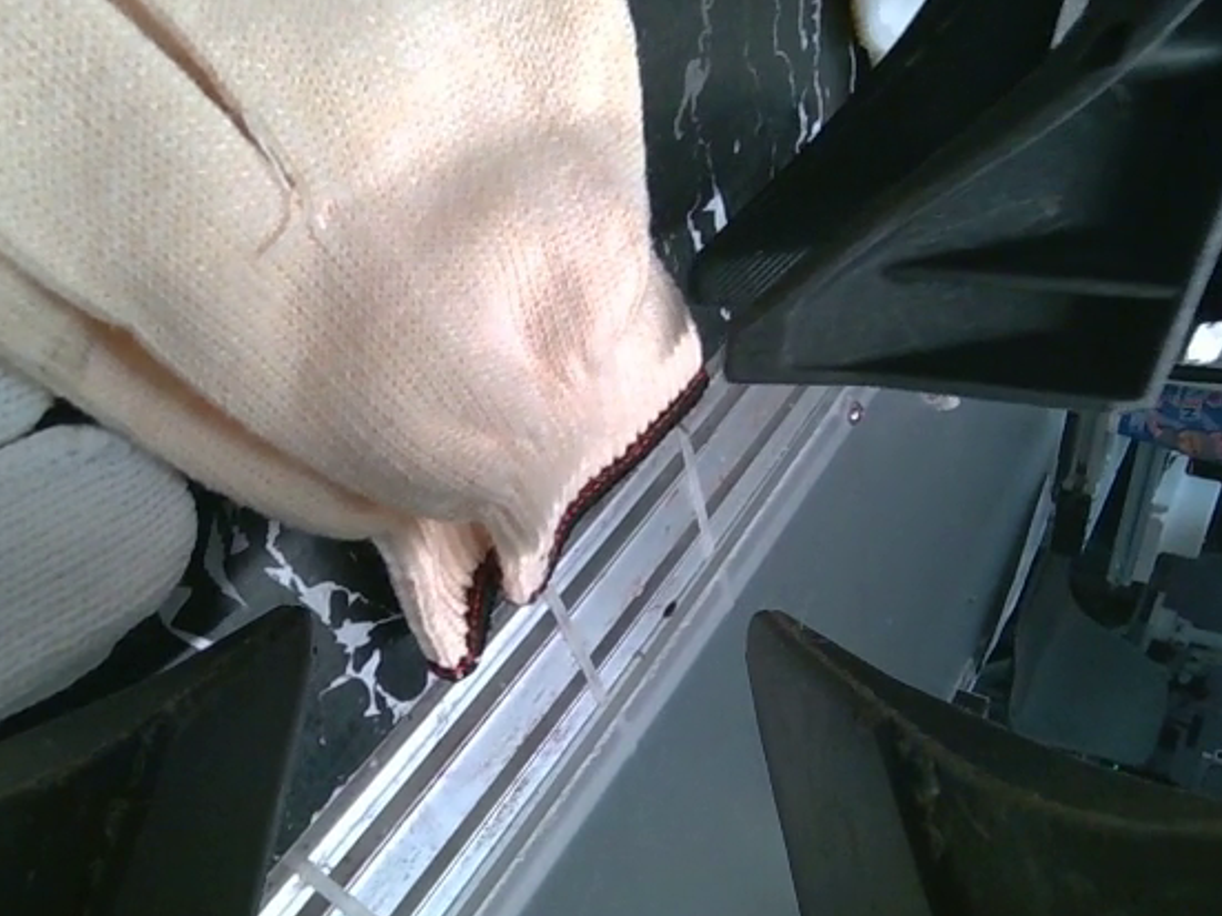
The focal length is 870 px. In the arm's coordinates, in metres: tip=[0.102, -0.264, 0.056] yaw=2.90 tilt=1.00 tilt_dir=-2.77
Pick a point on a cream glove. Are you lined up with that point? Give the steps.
Cream glove: at (316, 231)
Spot straight below the gripper: (419, 585)
Error right in the picture ≈ -0.021 m
Error up in the picture ≈ 0.065 m
Picture right, in the arm's axes = (cos(yaw), sin(yaw)) = (cos(2.90), sin(2.90)) = (-0.971, 0.239)
Picture up, in the arm's axes = (-sin(yaw), cos(yaw)) = (-0.239, -0.971)
Move = error right × picture right + error up × picture up = -0.021 × (-0.971, 0.239) + 0.065 × (-0.239, -0.971) = (0.005, -0.068) m
New position = tip + move = (0.102, -0.264) + (0.005, -0.068) = (0.107, -0.332) m
Length of the move = √(0.005² + (-0.068)²) = 0.068 m
Lined up (within 0.02 m)? 0.068 ≥ 0.02, so no
